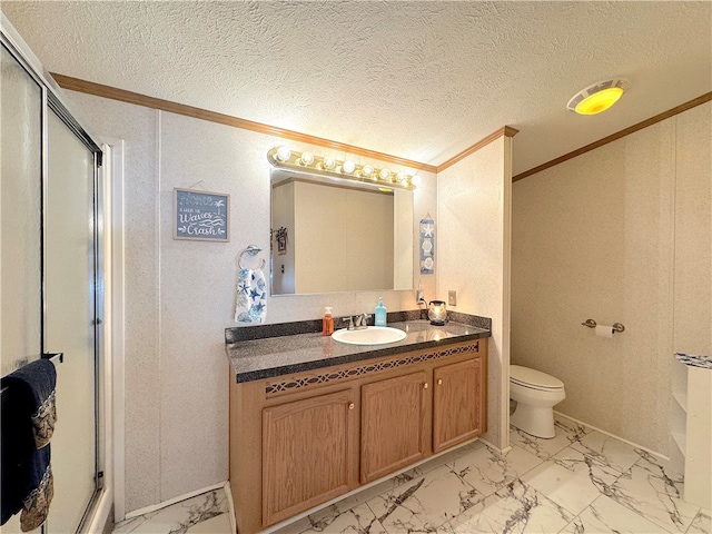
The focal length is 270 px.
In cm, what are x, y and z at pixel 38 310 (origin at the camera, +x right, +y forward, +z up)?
(-102, 88, -14)

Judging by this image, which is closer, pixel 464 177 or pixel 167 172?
pixel 167 172

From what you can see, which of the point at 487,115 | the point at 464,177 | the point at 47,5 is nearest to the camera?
the point at 47,5

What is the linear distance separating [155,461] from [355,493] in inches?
42.2

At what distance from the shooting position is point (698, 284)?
1.67 metres

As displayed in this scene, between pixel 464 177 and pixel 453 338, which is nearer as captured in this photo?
pixel 453 338

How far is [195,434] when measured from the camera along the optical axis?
1.50 meters

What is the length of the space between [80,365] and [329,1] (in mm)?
1756

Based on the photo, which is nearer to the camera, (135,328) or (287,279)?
(135,328)

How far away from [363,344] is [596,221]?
2.08 meters

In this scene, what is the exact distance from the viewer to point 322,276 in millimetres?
1886

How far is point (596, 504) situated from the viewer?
4.79 feet

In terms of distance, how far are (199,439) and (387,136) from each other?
2.17m

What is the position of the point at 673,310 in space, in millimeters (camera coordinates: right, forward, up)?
(2050, 1759, -284)

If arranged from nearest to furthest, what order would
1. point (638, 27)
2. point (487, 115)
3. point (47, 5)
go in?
1. point (47, 5)
2. point (638, 27)
3. point (487, 115)

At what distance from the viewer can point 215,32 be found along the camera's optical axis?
1.07m

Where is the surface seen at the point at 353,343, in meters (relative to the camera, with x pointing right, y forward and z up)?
(-0.02, 1.58, -0.44)

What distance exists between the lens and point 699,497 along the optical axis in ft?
4.77

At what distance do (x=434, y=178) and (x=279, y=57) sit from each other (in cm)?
155

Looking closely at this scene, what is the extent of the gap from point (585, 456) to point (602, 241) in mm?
1531

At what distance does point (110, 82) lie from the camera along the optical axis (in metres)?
1.29

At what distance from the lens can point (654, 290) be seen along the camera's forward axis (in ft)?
6.04

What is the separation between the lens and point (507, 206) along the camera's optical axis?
1.85 metres
